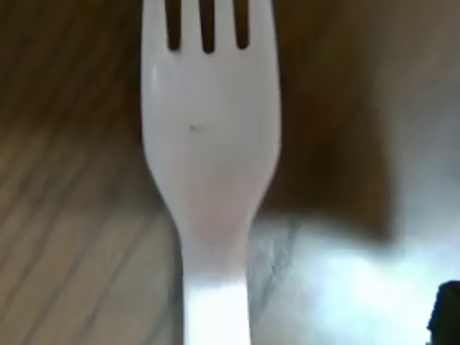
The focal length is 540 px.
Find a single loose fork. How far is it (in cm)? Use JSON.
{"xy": [213, 141], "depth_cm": 10.2}
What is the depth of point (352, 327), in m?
0.113
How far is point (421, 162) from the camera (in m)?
0.102
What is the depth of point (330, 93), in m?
0.099
